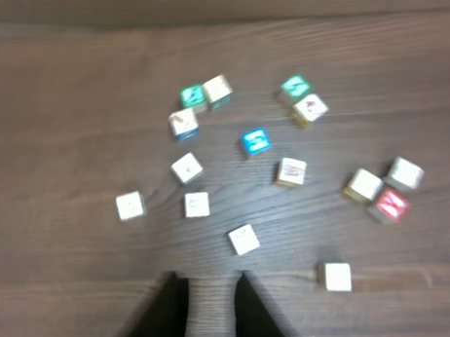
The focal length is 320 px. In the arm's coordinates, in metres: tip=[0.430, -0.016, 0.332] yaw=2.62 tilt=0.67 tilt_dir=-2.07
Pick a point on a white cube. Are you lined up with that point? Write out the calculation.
White cube: pixel (243, 238)
Spot straight below the gripper: (202, 253)
Offset right in the picture ≈ 0.052 m
Offset up in the picture ≈ 0.020 m
Picture right, in the arm's axes = (cos(yaw), sin(yaw)) = (cos(2.62), sin(2.62)) = (-0.867, 0.498)
Picture up, in the arm's axes = (-sin(yaw), cos(yaw)) = (-0.498, -0.867)
Move = offset right · picture right + offset up · picture up = 0.052 · (-0.867, 0.498) + 0.020 · (-0.498, -0.867) = (-0.055, 0.009) m
Goal = tip + move = (0.430, -0.016) + (-0.055, 0.009) = (0.375, -0.007) m
Distance to move = √((-0.055)² + 0.009²) = 0.056 m
Lined up (within 0.02 m)? 0.056 ≥ 0.02, so no
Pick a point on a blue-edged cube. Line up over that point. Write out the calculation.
Blue-edged cube: pixel (255, 140)
Spot straight below the gripper: (202, 253)
Offset right in the picture ≈ 0.069 m
Offset up in the picture ≈ 0.148 m
Picture right, in the arm's axes = (cos(yaw), sin(yaw)) = (cos(2.62), sin(2.62)) = (-0.867, 0.498)
Picture up, in the arm's axes = (-sin(yaw), cos(yaw)) = (-0.498, -0.867)
Move = offset right · picture right + offset up · picture up = 0.069 · (-0.867, 0.498) + 0.148 · (-0.498, -0.867) = (-0.134, -0.094) m
Goal = tip + move = (0.430, -0.016) + (-0.134, -0.094) = (0.296, -0.110) m
Distance to move = √((-0.134)² + (-0.094)²) = 0.164 m
Lined up before moving (within 0.02 m)? 0.164 ≥ 0.02, so no
